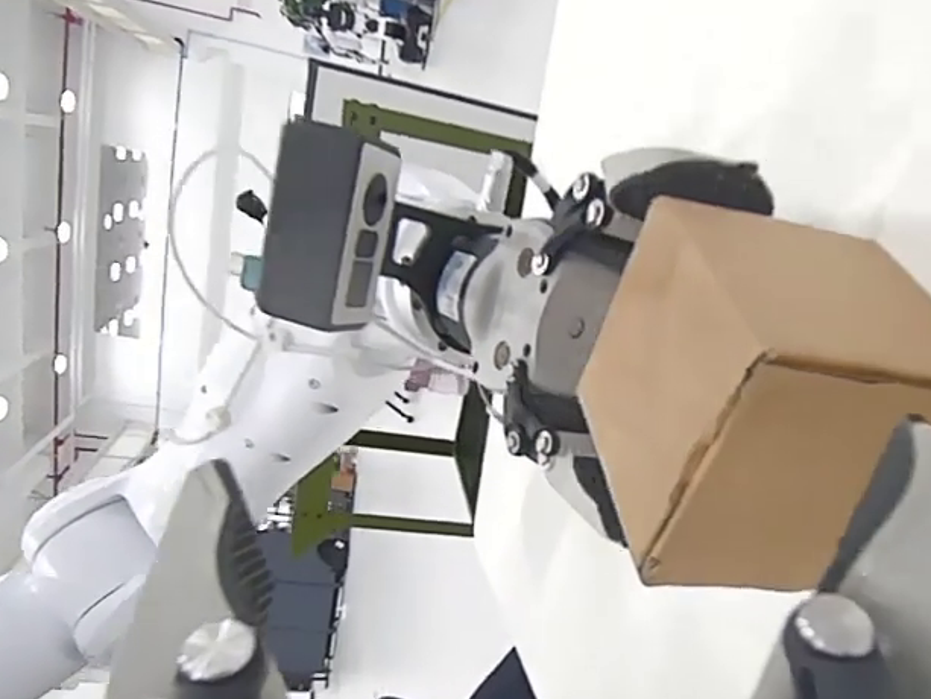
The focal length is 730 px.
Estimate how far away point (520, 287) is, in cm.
30.1
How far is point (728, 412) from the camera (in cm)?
17.5
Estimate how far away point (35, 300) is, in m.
6.31
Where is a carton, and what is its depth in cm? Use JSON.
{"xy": [784, 408], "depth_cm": 17.4}
